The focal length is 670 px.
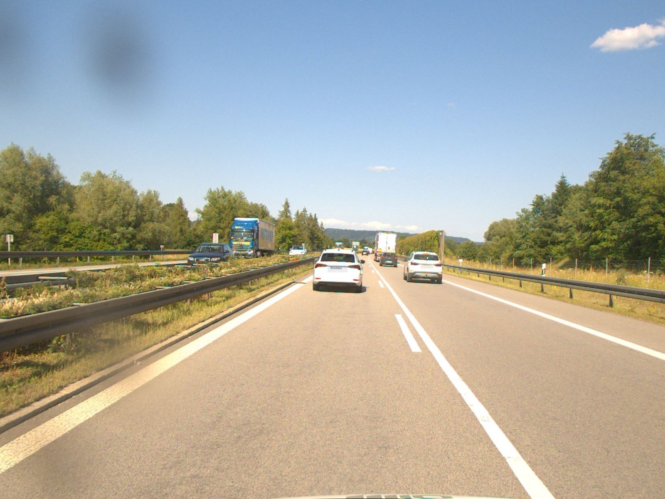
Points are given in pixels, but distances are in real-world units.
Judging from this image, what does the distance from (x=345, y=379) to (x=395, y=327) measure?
5403mm

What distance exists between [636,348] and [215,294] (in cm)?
1043

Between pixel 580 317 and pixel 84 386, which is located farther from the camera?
pixel 580 317

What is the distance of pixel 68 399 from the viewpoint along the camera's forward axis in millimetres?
6658

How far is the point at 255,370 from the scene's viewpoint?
8367 mm

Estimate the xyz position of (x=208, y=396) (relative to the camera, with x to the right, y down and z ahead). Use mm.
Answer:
(-1272, 1436, 6958)

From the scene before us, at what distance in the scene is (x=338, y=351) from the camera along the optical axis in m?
9.97

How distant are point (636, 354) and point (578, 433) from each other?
5.40m

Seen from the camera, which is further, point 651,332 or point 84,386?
point 651,332

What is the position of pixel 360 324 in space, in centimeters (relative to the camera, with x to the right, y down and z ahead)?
(55, 144, 1347)

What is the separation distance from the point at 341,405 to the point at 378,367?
2131 mm

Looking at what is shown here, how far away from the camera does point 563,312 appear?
706 inches

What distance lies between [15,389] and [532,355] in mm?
6855

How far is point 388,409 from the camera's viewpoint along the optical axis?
6.44 meters

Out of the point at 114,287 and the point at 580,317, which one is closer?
the point at 114,287

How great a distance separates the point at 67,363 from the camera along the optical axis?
7.74 metres

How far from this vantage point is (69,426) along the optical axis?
18.9 feet

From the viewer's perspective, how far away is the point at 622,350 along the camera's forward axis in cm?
1057

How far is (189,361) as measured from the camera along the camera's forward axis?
893cm

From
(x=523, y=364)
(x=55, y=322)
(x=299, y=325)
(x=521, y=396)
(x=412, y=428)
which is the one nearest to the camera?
(x=412, y=428)

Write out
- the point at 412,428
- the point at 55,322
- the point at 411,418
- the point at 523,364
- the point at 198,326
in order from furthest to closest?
the point at 198,326
the point at 523,364
the point at 55,322
the point at 411,418
the point at 412,428

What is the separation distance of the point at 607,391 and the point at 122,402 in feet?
16.8

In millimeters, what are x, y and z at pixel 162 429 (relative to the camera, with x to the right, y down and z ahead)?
(-1405, 1423, 5642)
